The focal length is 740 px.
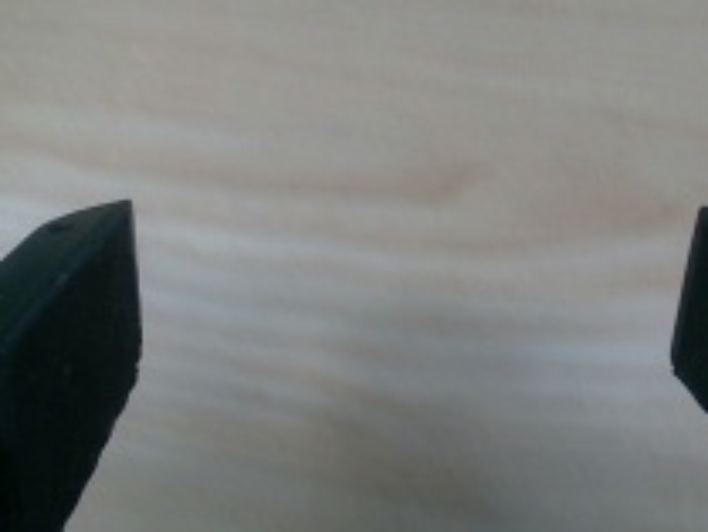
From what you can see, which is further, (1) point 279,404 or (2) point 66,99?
(2) point 66,99

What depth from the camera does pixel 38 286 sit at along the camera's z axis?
7.4 centimetres

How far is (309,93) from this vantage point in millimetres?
201

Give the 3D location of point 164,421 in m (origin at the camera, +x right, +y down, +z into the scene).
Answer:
(-0.040, 0.032, 0.155)

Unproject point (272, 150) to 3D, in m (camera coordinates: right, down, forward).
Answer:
(-0.021, -0.030, 0.191)

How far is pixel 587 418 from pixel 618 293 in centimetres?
3.2

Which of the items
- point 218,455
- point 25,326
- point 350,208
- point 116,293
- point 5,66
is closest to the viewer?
point 25,326

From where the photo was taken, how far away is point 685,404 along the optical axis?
0.160 metres

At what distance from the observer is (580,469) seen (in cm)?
15.3

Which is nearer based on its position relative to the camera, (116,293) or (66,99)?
(116,293)

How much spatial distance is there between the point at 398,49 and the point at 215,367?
0.108 meters

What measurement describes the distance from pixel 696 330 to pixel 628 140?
11.3 centimetres

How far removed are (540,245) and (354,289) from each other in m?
0.047

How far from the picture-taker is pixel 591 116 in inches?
7.86

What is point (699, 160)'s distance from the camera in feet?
0.634

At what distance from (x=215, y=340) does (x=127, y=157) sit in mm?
58

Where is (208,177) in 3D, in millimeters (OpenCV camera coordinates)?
(-37, -23, 185)

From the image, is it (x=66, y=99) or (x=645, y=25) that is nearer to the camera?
(x=66, y=99)

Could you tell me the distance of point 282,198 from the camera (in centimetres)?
18.3

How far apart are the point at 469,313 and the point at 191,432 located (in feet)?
0.217

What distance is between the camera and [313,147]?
0.628 feet

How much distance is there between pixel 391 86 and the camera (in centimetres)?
20.3

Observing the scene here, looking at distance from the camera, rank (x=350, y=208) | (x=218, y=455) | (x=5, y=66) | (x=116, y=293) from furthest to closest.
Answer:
(x=5, y=66) → (x=350, y=208) → (x=218, y=455) → (x=116, y=293)
